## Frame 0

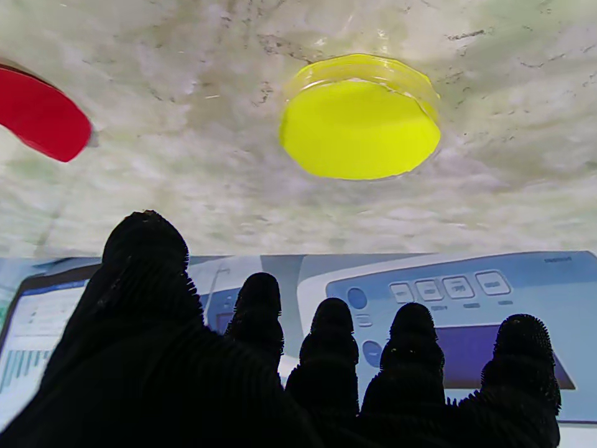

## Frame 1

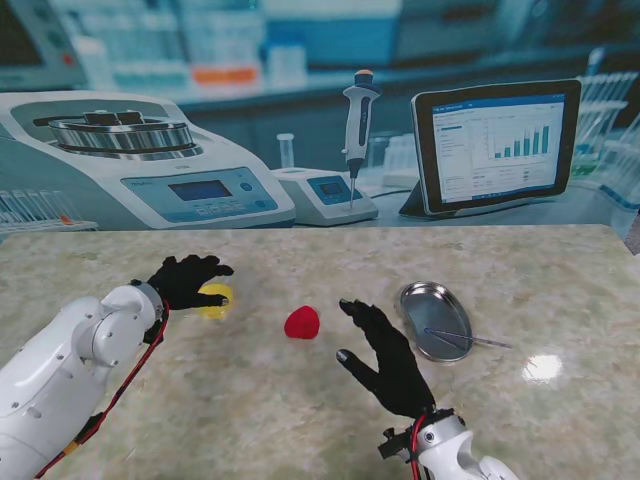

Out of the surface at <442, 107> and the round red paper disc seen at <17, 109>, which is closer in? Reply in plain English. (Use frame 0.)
the surface at <442, 107>

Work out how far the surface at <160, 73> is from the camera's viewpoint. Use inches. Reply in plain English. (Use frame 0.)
Close to 7.0 inches.

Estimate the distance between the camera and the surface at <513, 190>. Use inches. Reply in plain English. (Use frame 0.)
Depth: 9.2 inches.

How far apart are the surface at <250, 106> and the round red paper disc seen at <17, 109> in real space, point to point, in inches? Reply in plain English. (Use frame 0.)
~5.4 inches

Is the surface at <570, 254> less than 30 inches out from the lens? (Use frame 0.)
Yes

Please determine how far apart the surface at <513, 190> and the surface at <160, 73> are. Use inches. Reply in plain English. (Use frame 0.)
About 9.3 inches apart.

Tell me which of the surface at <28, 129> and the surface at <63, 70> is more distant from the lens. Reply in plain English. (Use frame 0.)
The surface at <28, 129> is more distant.

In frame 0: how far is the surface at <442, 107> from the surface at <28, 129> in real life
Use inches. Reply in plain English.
Around 9.7 inches.

